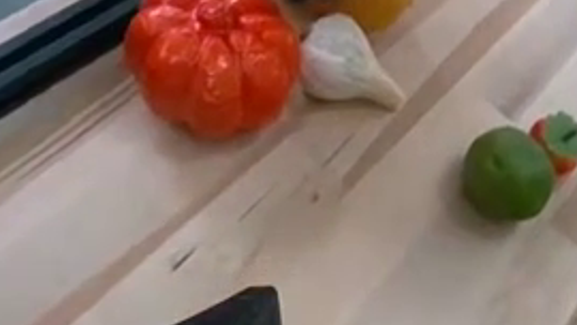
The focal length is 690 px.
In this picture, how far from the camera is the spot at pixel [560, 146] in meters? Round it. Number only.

0.37

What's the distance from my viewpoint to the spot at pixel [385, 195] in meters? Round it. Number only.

0.37

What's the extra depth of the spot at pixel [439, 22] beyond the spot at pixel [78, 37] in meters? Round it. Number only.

0.07

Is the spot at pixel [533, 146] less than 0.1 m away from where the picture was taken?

no

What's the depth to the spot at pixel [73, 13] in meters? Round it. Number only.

0.38

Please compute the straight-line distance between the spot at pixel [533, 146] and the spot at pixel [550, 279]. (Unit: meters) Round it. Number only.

0.07

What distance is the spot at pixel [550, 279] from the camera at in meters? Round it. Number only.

0.36

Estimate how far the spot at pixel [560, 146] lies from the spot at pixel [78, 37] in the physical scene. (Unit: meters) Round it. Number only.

0.26

